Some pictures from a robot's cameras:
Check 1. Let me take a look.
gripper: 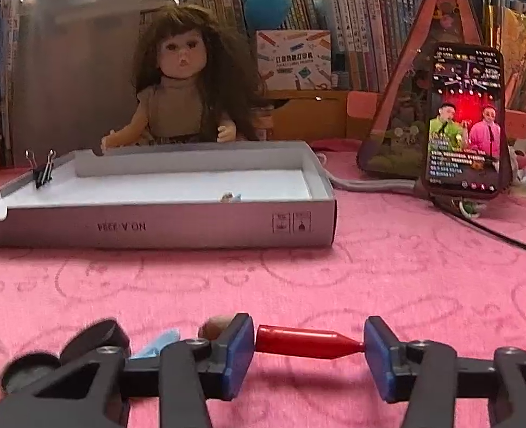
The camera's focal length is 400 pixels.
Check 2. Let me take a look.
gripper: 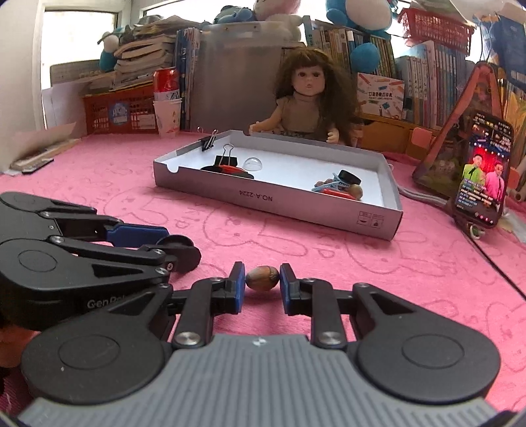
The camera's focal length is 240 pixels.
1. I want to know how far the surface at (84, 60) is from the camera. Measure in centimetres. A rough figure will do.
59 cm
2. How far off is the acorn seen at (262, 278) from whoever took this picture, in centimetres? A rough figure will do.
15 cm
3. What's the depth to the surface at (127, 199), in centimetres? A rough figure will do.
28 cm
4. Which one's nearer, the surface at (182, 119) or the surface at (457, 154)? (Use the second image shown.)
The surface at (457, 154)
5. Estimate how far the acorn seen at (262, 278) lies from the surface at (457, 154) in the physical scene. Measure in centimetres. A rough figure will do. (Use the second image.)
38 cm
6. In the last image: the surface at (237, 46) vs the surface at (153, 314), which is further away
The surface at (237, 46)
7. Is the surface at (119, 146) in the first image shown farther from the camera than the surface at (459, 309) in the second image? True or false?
True
